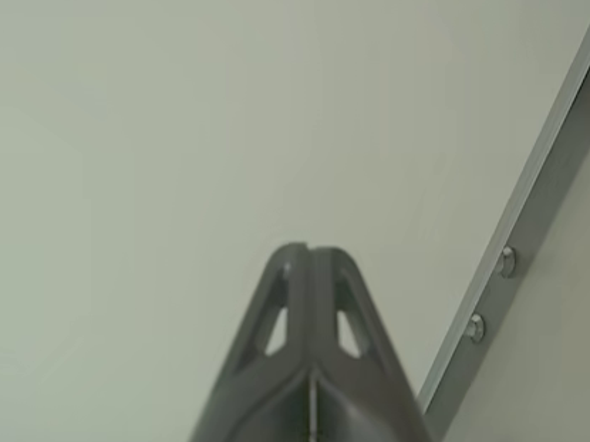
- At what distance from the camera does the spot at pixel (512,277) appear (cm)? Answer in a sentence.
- The spot at pixel (512,277) sits 87.7 cm from the camera.
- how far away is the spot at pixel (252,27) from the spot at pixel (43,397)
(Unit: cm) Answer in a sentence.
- The distance separating the spot at pixel (43,397) and the spot at pixel (252,27) is roughly 48.9 cm.
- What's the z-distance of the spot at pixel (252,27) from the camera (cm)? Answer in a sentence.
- The spot at pixel (252,27) sits 62.8 cm from the camera.
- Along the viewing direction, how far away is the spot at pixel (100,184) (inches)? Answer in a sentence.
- Seen from the camera, the spot at pixel (100,184) lies at a depth of 26.8 in.
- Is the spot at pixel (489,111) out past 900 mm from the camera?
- no
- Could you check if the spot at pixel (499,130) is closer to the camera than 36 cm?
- no
